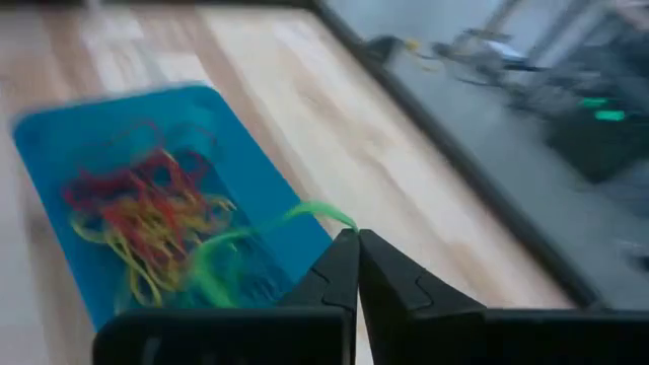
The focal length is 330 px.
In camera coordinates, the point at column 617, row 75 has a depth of 7.2ft.
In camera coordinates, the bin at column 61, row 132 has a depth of 0.7ft.
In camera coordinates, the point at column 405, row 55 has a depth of 8.3ft.
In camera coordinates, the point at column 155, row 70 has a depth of 1.1ft.
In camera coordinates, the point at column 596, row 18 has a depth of 7.8ft.
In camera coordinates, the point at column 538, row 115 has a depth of 8.7ft.
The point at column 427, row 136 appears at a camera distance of 1.4ft.
